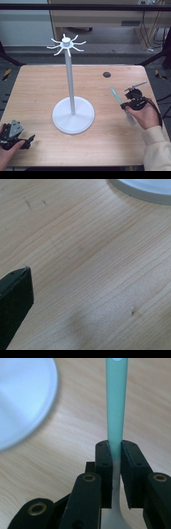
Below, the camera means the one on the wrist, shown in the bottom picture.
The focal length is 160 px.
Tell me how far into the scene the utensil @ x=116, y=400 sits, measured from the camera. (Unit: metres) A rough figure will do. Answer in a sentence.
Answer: The utensil @ x=116, y=400 sits 0.08 m from the camera.
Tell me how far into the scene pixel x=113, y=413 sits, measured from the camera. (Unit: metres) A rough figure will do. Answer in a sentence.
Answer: Pixel x=113, y=413 sits 0.09 m from the camera.
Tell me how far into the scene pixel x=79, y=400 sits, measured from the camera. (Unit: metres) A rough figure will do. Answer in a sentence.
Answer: Pixel x=79, y=400 sits 0.23 m from the camera.
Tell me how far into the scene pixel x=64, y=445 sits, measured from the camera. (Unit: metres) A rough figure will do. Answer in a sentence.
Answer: Pixel x=64, y=445 sits 0.22 m from the camera.
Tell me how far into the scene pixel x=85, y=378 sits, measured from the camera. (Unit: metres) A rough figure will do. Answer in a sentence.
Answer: Pixel x=85, y=378 sits 0.24 m from the camera.
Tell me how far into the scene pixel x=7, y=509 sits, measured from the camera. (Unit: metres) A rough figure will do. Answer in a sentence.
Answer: Pixel x=7, y=509 sits 0.21 m from the camera.
